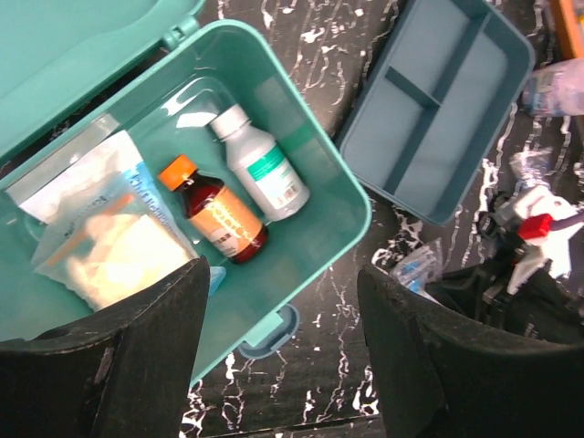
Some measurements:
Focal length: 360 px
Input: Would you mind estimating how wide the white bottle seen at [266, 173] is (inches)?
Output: Approx. 1.6in
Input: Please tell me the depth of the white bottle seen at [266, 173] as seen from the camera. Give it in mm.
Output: Approx. 290mm
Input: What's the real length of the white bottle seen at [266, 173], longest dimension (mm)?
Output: Approx. 98mm
